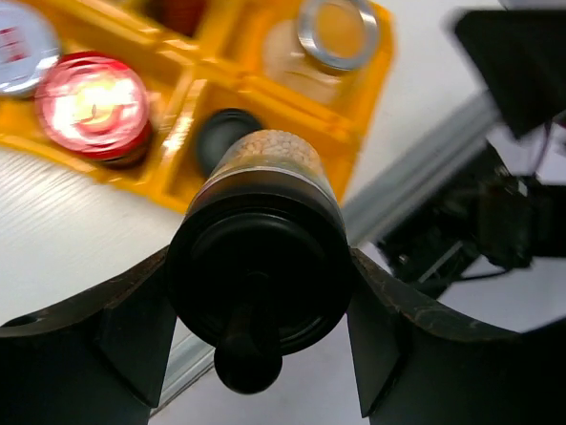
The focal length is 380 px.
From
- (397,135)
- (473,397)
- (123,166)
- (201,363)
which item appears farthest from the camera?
(397,135)

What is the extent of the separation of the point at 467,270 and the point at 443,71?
25.1cm

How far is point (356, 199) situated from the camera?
0.431m

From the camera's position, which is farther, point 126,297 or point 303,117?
point 303,117

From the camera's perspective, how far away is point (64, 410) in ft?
0.221

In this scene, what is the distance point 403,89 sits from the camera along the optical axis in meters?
0.442

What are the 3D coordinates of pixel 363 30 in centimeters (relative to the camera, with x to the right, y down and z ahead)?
(6.7, -15.2, 31.1)

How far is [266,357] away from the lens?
3.16 inches

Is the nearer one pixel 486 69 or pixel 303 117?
pixel 486 69

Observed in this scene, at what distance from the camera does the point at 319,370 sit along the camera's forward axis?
424 mm

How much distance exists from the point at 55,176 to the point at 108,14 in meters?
0.153

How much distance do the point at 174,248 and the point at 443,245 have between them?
41.5 cm

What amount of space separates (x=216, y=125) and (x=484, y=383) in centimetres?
25.1

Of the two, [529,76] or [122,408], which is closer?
[122,408]

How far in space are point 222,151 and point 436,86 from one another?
0.313 metres

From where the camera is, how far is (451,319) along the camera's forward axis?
77mm

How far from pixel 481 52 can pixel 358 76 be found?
0.215 meters

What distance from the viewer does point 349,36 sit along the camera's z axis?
30.8 cm

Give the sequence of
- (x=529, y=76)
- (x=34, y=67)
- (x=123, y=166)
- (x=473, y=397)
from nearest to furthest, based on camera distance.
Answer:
(x=473, y=397) → (x=529, y=76) → (x=34, y=67) → (x=123, y=166)

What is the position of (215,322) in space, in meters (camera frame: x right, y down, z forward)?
(-0.022, 0.035, 0.120)

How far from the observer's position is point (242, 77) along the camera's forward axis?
312 mm

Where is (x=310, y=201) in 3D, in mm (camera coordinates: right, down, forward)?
(9, -3, 116)

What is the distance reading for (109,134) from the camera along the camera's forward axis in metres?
0.231
